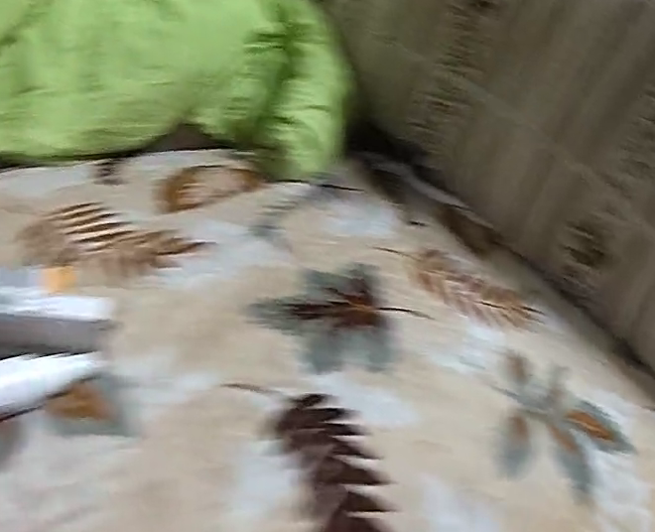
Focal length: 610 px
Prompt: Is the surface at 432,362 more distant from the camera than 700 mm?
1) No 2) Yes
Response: 1

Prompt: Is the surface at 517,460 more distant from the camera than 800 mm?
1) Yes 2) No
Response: 2

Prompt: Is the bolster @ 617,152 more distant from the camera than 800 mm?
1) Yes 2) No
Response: 2

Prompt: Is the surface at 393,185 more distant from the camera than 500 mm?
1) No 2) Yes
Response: 2

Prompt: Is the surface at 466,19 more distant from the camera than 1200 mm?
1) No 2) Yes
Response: 1

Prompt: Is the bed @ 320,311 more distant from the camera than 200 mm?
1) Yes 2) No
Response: 1

